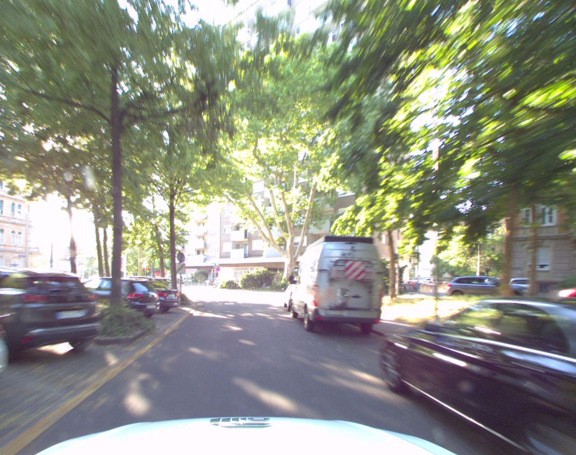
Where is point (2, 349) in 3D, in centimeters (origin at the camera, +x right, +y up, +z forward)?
(-366, -151, 412)

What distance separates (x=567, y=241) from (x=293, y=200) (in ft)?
73.1

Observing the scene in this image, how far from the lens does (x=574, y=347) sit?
2.76 meters

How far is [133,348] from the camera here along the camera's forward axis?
290 inches

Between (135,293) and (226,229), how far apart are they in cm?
4708

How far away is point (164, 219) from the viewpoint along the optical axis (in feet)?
101

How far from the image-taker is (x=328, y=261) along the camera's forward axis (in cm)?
1050

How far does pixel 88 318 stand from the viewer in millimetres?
6386

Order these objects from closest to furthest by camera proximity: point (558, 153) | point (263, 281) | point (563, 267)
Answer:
1. point (558, 153)
2. point (563, 267)
3. point (263, 281)

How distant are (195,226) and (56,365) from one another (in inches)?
2731

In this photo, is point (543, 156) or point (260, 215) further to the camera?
point (260, 215)

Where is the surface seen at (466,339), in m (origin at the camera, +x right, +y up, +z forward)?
(1.70, -1.08, 3.77)

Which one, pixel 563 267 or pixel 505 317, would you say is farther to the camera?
pixel 563 267

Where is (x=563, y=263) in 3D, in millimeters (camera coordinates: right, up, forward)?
(21376, -3067, 32670)

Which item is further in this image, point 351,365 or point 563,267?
point 563,267

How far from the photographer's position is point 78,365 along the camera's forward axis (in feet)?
18.8

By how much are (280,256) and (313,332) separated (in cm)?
3926

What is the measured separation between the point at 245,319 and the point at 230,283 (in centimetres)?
3273

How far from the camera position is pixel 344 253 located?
10.5 metres

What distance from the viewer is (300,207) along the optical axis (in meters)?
42.4

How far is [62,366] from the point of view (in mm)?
5594

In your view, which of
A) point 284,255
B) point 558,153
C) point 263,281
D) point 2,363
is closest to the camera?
point 2,363

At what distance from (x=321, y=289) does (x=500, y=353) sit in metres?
7.10
